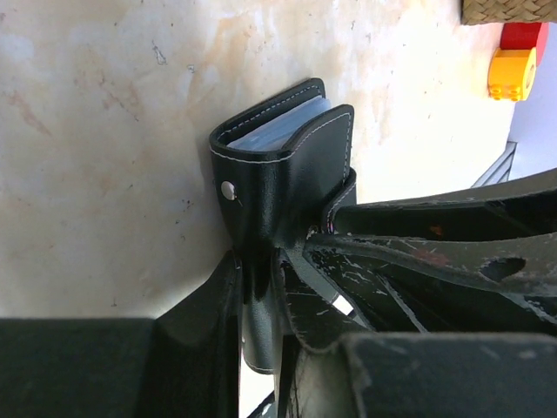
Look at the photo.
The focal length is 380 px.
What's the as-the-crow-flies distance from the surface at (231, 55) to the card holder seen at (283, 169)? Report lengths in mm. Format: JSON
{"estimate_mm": 43}
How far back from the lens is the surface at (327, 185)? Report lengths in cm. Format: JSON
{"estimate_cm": 15.6}
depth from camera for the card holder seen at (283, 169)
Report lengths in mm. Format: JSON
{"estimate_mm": 121}
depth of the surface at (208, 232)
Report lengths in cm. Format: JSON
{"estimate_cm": 13.8}
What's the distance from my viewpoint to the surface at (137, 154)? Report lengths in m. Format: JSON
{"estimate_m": 0.107}
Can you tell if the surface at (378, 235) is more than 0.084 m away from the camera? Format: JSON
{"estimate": true}
